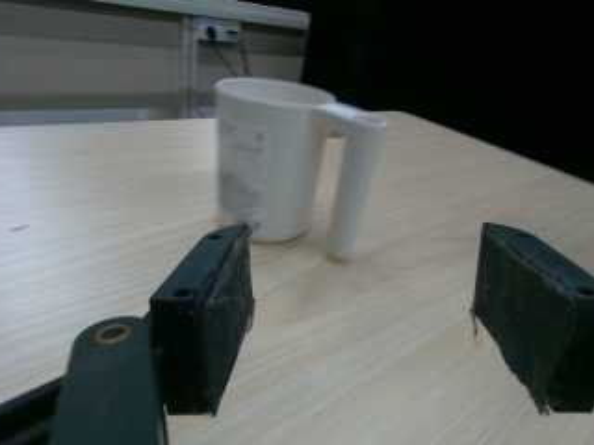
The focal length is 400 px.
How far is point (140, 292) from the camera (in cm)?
21.6
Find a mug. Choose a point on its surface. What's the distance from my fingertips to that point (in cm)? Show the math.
Where the fingertips would meet: at (368, 249), depth ≈ 11.4 cm
Mug: at (281, 158), depth ≈ 24.4 cm
Ahead = object depth − fingertip depth = 24.4 − 11.4 = 13.0 cm
Right of the fingertips ≈ -4.2 cm
Down from the fingertips ≈ -4.6 cm
Total distance = √(ahead² + right² + down²) = √(13.0² + (-4.2)² + (-4.6)²) = 14.4 cm
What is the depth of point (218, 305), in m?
0.077
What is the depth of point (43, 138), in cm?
37.1
